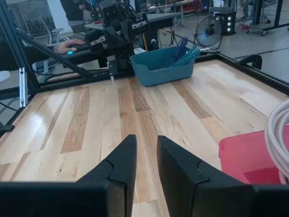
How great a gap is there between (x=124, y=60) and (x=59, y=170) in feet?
1.612

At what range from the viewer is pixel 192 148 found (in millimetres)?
363

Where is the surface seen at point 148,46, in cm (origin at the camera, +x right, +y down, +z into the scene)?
(2.9, -50.8, 160.4)

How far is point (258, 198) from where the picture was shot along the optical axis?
0.122ft

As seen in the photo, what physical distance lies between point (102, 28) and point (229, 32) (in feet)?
17.006

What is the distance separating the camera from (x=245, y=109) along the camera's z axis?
45.4cm

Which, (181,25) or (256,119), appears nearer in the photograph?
(256,119)

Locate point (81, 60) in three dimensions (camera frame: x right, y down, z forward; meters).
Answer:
(-0.325, -0.247, 0.985)

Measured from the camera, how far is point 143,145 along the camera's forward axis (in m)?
0.387

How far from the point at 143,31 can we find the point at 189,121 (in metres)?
0.307

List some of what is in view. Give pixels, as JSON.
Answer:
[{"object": "teal bin", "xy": [164, 63]}]

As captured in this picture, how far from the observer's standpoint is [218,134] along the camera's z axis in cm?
38.9

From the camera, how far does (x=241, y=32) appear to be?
5081 millimetres

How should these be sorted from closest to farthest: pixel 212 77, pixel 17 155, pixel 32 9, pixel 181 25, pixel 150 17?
pixel 17 155 → pixel 212 77 → pixel 150 17 → pixel 32 9 → pixel 181 25

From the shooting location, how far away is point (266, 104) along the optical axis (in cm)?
46.2

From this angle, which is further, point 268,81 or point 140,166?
point 268,81

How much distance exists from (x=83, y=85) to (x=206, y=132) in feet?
1.646

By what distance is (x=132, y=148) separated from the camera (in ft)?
0.286
